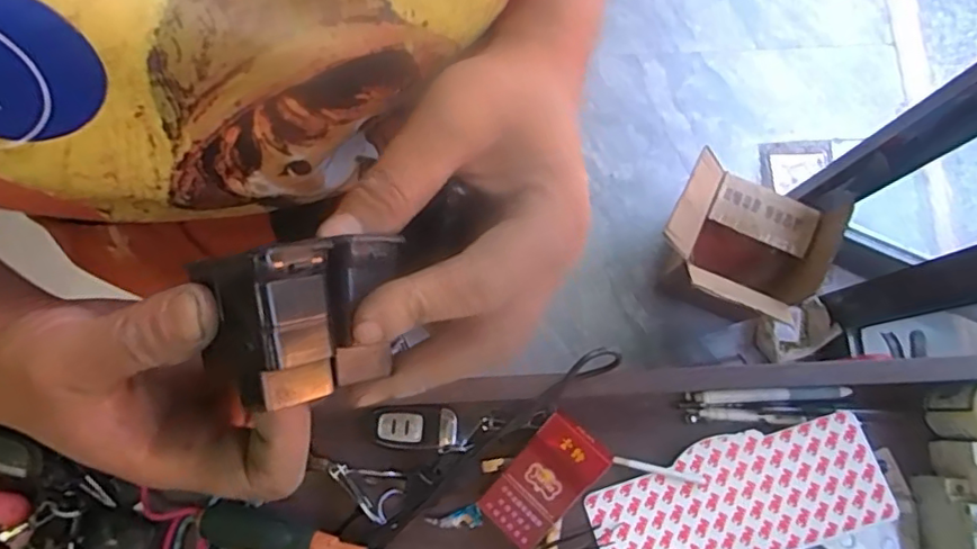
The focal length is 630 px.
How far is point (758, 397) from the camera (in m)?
0.518
